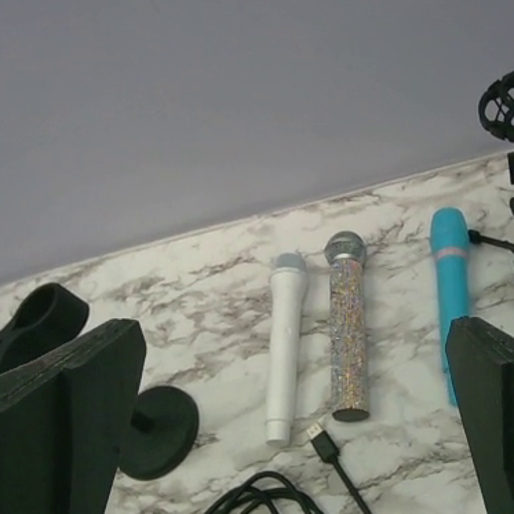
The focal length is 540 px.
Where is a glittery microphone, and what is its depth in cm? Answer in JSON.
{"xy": [345, 250], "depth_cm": 65.3}
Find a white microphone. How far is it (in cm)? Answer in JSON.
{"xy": [290, 270], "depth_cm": 65.8}
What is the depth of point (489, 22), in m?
0.593
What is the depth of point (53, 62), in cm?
61.5
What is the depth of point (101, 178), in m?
0.754
